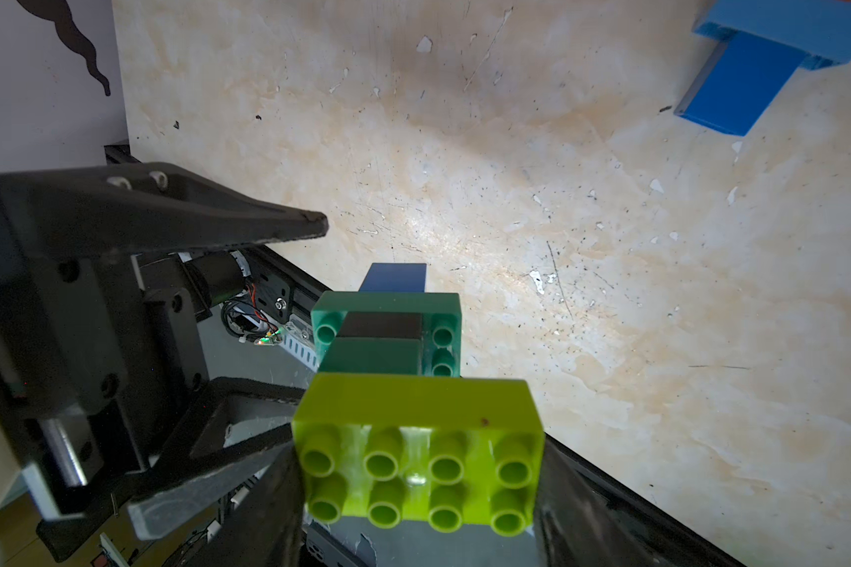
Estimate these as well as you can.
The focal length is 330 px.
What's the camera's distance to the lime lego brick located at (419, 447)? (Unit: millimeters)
approx. 81 millimeters
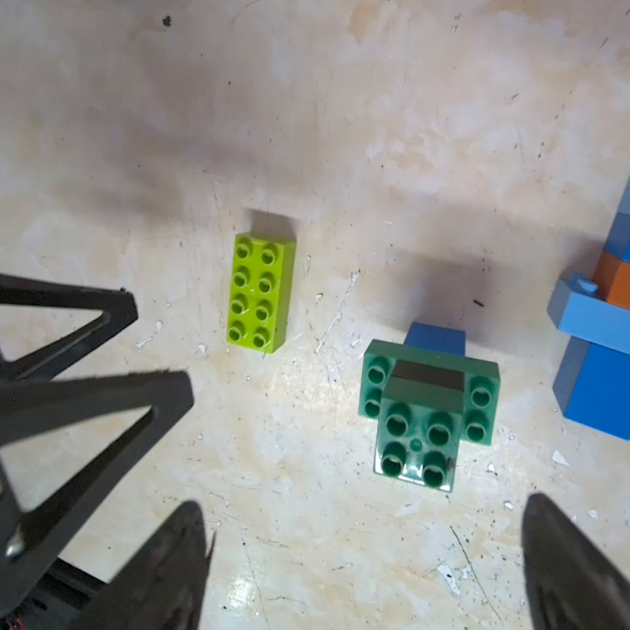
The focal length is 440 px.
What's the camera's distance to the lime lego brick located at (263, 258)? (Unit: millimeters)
approx. 258 millimeters
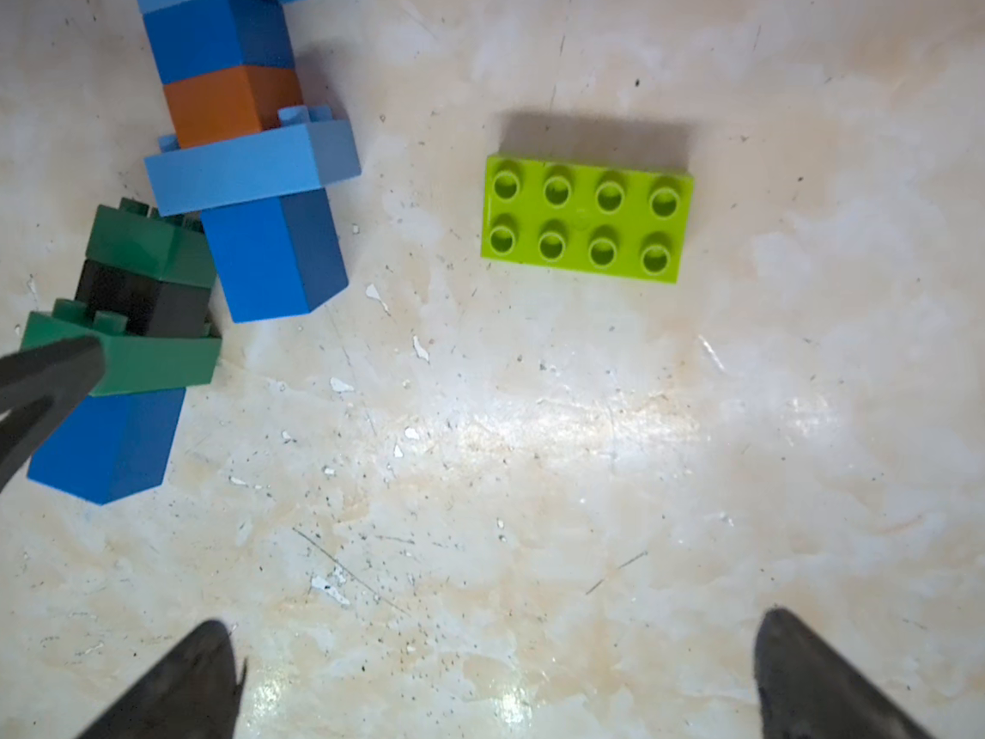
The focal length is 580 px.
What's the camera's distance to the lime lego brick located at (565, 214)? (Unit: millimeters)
approx. 184 millimeters
